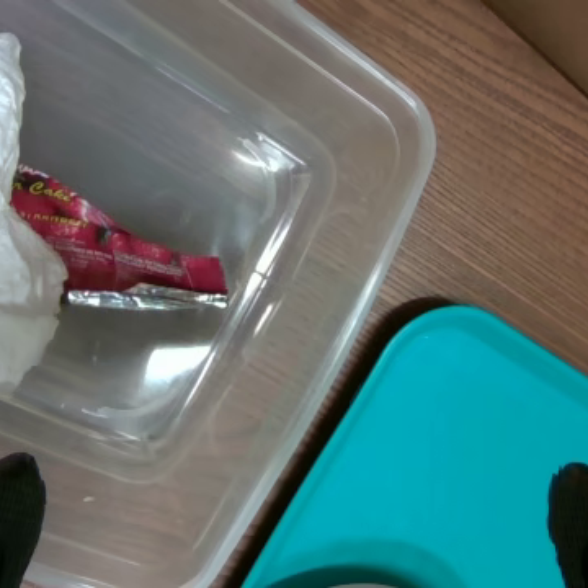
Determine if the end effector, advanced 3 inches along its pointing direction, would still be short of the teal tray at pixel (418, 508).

Yes.

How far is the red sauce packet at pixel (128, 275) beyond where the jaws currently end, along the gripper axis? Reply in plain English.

5.1 inches forward.

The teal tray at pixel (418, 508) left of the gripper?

No.

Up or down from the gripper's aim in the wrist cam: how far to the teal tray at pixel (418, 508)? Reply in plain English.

7.0 inches down.

